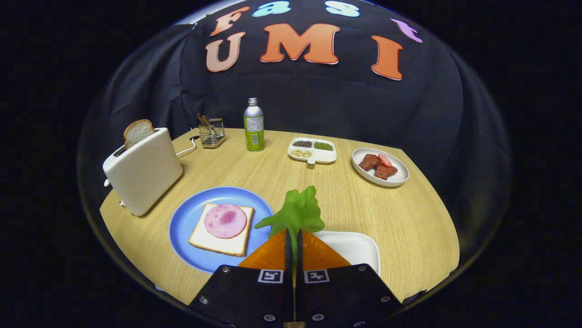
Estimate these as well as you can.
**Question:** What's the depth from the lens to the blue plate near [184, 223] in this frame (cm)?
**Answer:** 20.6

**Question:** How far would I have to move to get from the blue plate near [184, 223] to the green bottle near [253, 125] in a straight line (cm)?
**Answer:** 36.0

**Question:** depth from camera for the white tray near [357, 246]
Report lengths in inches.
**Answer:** 8.1

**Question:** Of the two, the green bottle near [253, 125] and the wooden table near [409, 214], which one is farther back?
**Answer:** green bottle

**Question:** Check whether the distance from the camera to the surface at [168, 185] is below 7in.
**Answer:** No

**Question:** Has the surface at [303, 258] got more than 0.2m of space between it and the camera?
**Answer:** No

